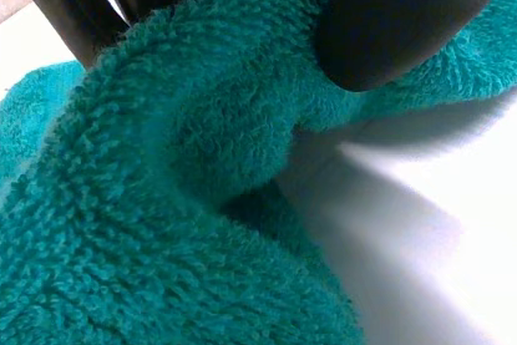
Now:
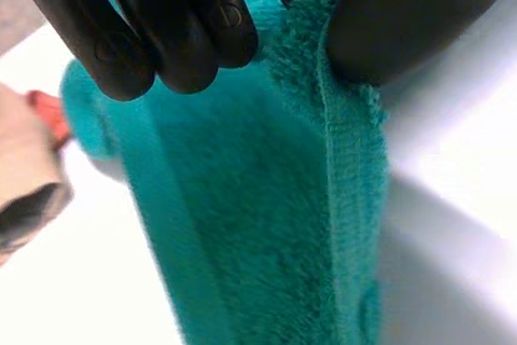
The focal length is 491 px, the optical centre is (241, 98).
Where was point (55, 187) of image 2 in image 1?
out of view
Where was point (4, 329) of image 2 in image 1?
out of view
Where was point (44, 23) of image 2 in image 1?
out of view
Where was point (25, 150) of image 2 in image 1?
out of view
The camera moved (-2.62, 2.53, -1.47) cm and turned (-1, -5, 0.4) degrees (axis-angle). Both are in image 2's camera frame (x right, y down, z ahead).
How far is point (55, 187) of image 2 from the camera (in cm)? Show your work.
Same point in image 1: out of view, so can't triangulate
Estimated depth ~ 25.2 cm
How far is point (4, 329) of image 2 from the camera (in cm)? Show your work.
Same point in image 1: out of view, so can't triangulate
Estimated depth ~ 21.1 cm
